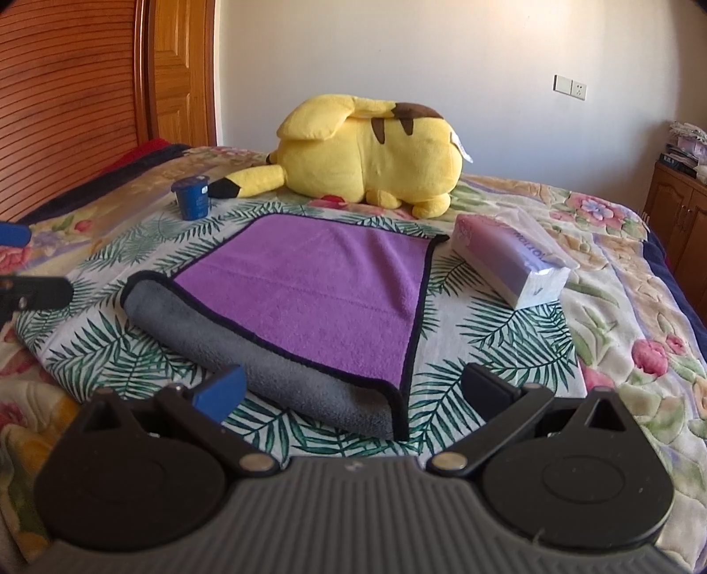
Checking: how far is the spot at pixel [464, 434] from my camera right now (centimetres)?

21.8 cm or so.

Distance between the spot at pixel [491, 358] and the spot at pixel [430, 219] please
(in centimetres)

Roughly 38.5 cm.

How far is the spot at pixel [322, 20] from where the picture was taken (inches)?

Roughly 48.2 in.

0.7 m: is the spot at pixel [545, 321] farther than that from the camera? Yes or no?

No

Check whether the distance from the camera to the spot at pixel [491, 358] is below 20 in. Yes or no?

Yes

